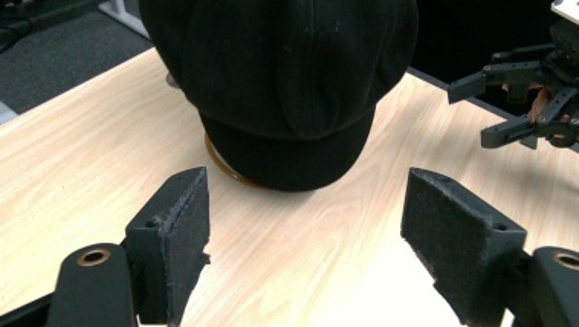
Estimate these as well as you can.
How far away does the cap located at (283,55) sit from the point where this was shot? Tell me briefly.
Roughly 201mm from the viewpoint.
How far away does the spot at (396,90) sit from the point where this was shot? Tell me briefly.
Roughly 508mm from the viewpoint.
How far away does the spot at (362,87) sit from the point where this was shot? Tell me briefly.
Roughly 229mm from the viewpoint.
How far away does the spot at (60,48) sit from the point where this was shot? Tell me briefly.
Roughly 1464mm from the viewpoint.
